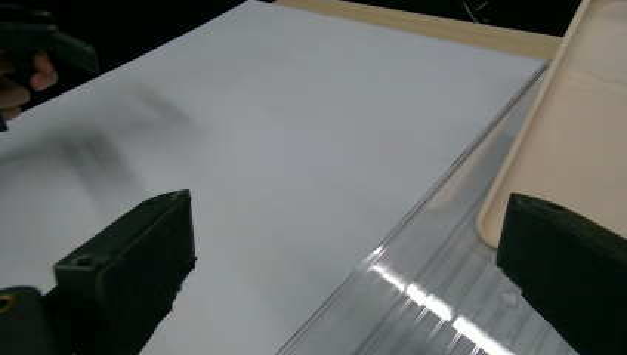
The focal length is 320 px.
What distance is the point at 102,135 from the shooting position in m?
0.390

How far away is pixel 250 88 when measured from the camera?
1.271ft

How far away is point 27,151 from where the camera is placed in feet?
1.321

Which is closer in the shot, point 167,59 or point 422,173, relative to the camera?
point 422,173

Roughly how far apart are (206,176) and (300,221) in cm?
11.1

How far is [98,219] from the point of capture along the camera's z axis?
11.56 inches

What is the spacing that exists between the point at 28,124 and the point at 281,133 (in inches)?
15.54

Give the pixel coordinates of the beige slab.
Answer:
(568,126)

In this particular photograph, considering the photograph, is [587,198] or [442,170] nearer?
[587,198]

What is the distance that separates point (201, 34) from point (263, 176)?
36.9 centimetres

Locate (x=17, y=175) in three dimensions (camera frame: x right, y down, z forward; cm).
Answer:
(-34.5, -0.2, 37.2)

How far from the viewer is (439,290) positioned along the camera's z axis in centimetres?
19.0

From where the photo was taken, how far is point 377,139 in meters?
0.285

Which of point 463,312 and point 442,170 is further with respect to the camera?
point 442,170

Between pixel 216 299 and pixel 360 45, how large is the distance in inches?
13.00

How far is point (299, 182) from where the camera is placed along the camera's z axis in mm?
271

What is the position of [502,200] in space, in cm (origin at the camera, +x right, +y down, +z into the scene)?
(12.5, 1.5, 21.2)

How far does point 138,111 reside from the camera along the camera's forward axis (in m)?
0.409
